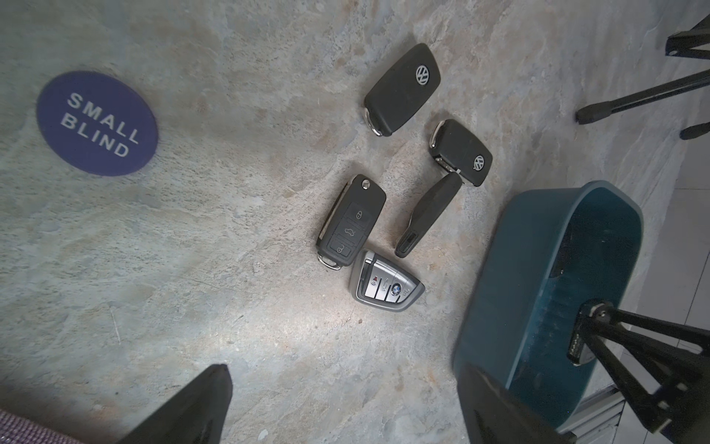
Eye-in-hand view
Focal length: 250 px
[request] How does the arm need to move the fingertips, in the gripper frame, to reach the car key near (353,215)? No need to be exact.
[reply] Right 0 inches, up 1 inch, forward 4 inches.
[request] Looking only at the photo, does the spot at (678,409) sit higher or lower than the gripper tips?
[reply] In the photo, the spot at (678,409) appears lower than the gripper tips.
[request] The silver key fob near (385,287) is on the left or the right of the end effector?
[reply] Right.
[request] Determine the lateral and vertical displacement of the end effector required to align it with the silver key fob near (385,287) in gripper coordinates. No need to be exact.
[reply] Shift 1 inch to the right and 2 inches down.
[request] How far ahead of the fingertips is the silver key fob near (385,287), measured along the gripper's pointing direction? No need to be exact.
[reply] Around 4 inches.
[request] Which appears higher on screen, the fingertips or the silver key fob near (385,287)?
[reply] The silver key fob near (385,287) is higher in the picture.
